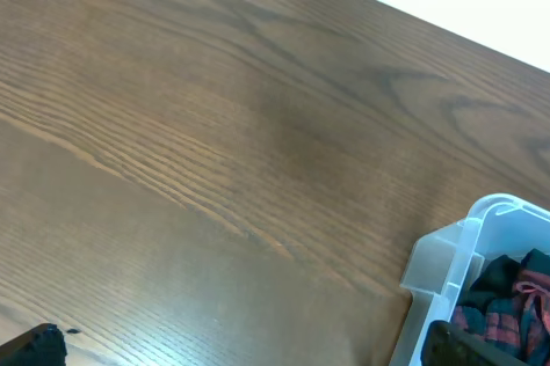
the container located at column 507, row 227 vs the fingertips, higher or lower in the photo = higher
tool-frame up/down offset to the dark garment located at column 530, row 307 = 6 inches down
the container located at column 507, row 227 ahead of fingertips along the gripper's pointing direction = 9 inches
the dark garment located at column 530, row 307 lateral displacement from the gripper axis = 10 inches to the right
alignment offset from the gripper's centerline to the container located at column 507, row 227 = 9 inches to the right, 3 inches down
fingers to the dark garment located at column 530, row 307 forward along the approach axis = 8 inches
